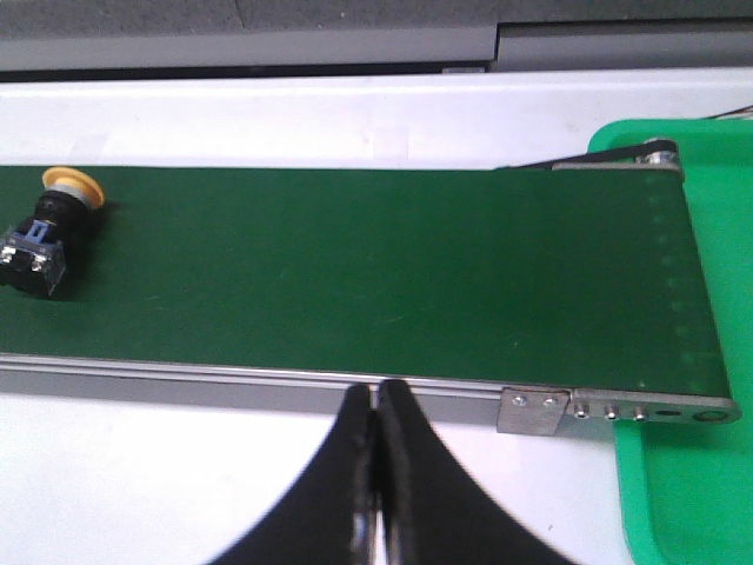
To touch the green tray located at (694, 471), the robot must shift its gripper 18 centimetres right, 15 centimetres down and 17 centimetres forward.
